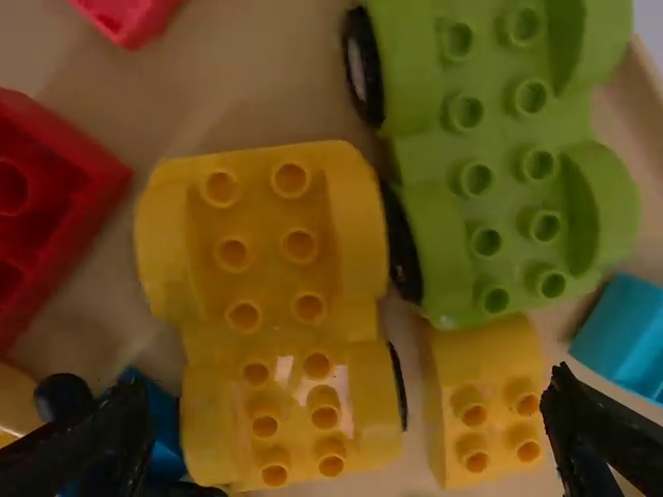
Prompt: If a person described the blue block at (626, 335) as being to the left of the yellow block at (488, 399) here, did they make an error?
A) no B) yes
Response: B)

Prompt: Measuring each object's horizontal distance from the right edge of the image, which is farther, the yellow block at (488, 399) or the blue block at (626, 335)?
A) the blue block B) the yellow block
Response: B)

